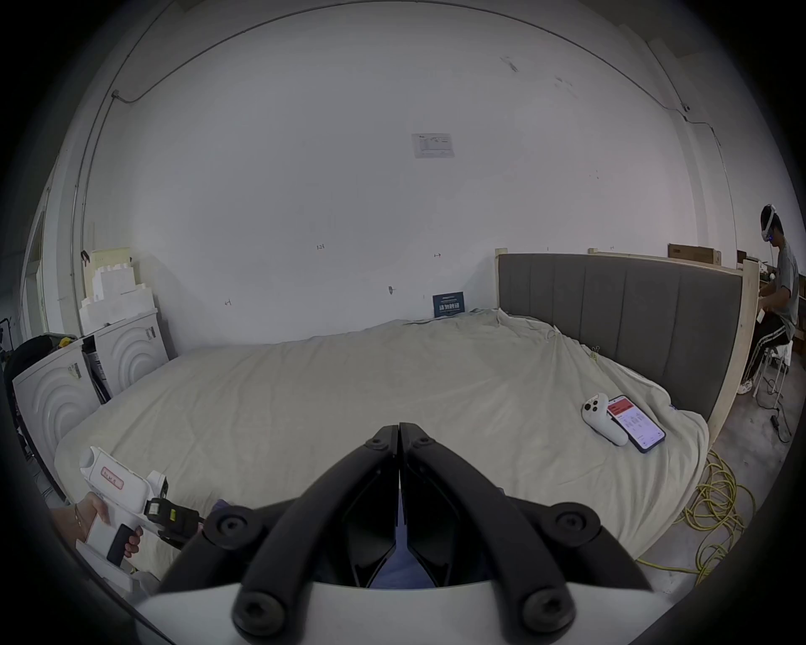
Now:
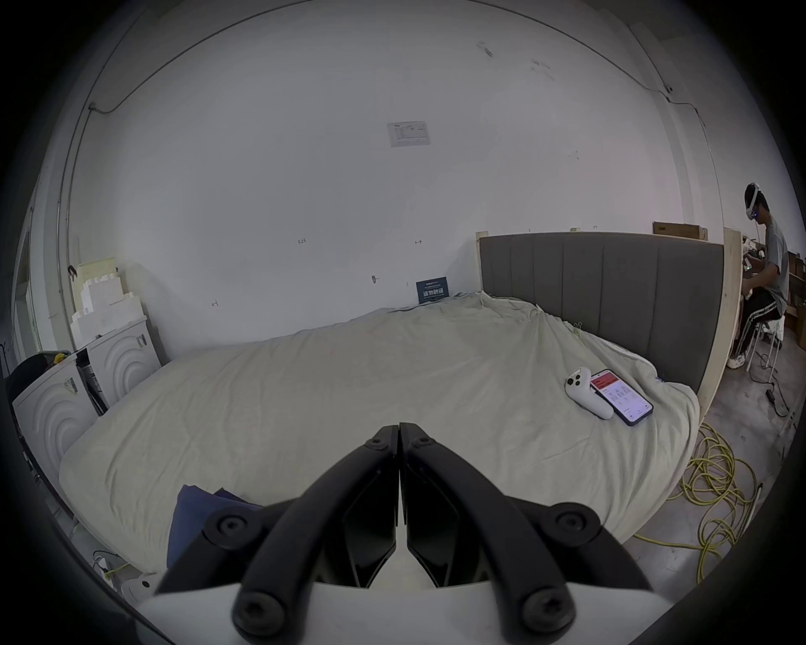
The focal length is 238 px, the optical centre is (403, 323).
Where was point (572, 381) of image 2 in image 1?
[589, 406]
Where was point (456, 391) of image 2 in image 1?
[474, 411]
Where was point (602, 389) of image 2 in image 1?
[617, 416]
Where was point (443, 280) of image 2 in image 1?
[460, 295]
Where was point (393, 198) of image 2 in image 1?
[415, 210]
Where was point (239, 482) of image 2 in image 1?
[245, 491]
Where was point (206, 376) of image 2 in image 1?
[214, 375]
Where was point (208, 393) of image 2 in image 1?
[216, 393]
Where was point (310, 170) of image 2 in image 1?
[332, 176]
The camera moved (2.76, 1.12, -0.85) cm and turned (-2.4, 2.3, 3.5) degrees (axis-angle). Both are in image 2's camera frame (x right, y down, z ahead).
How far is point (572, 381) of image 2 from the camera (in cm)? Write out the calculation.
In image 1: (589, 406)
Lens distortion: too large to triangulate
Depth by eye: about 39.4 cm
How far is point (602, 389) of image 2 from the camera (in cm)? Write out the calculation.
In image 1: (617, 416)
Lens distortion: too large to triangulate
Depth by eye: about 36.7 cm
